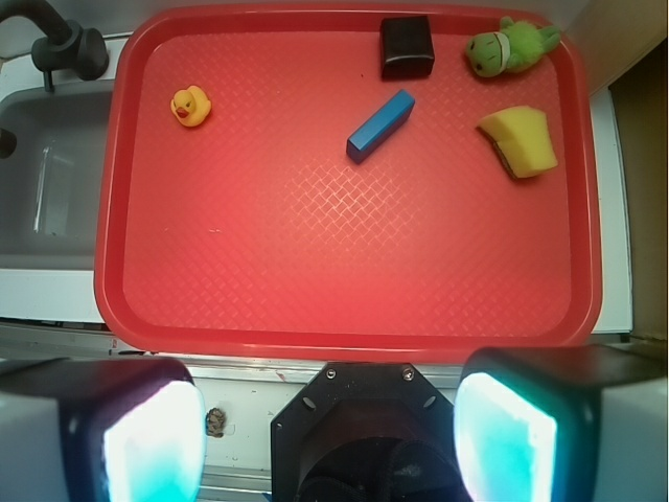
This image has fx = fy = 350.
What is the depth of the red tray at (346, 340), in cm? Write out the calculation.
Actual size ≈ 41.3 cm
Edge pixels: (104, 173), (595, 190)
Size in the image = √((595 - 104)² + (190 - 173)²) = 491 px
Depth = focal length × actual size / size in the image = 350 × 41.3 / 491 = 29.4 cm
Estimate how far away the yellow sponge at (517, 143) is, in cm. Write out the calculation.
Actual size ≈ 5.6 cm
Edge pixels: (508, 107), (526, 177)
Size in the image = √((526 - 508)² + (177 - 107)²) = 72 px
Depth = focal length × actual size / size in the image = 350 × 5.6 / 72 = 27.2 cm
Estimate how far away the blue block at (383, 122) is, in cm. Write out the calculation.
Actual size ≈ 6.7 cm
Edge pixels: (348, 155), (412, 96)
Size in the image = √((412 - 348)² + (155 - 96)²) = 87 px
Depth = focal length × actual size / size in the image = 350 × 6.7 / 87 = 27.0 cm
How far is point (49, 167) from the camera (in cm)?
31.3
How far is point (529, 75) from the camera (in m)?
0.291
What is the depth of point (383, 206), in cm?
28.5
